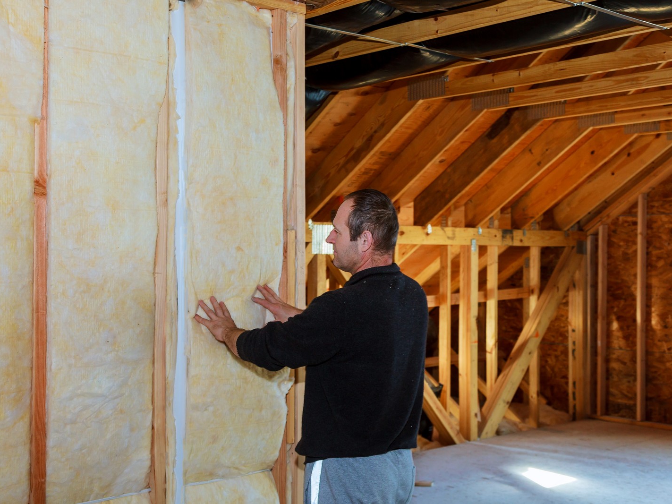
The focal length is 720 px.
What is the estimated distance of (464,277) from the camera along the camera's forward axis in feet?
21.4

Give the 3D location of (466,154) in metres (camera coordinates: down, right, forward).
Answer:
(-0.79, 1.06, 5.83)

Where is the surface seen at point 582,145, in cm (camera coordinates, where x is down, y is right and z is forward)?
(-98, 227, 658)

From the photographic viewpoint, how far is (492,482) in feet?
17.4

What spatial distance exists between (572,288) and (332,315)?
6.23m

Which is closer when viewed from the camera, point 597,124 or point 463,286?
point 597,124

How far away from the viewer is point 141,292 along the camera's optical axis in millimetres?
1930

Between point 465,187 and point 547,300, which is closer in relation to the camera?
point 465,187

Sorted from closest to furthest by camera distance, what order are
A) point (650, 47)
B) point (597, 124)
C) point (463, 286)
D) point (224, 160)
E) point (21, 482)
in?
point (21, 482) < point (224, 160) < point (650, 47) < point (597, 124) < point (463, 286)

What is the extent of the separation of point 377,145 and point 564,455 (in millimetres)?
3164

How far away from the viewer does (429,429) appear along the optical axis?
6579 millimetres

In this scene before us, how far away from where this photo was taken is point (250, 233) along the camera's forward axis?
2.14 metres

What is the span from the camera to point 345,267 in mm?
2017

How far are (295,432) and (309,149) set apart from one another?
10.6 ft

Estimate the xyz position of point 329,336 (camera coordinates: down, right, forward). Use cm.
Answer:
(22, -2, 185)

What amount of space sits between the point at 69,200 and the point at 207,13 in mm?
682

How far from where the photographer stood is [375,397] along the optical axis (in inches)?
75.6

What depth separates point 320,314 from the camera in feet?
6.06

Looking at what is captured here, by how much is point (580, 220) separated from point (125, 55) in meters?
6.53

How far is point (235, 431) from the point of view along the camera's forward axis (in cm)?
213

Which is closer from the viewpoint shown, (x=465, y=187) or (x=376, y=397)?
(x=376, y=397)

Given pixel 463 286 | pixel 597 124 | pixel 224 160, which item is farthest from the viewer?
pixel 463 286

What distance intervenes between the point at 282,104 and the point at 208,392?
0.91 metres
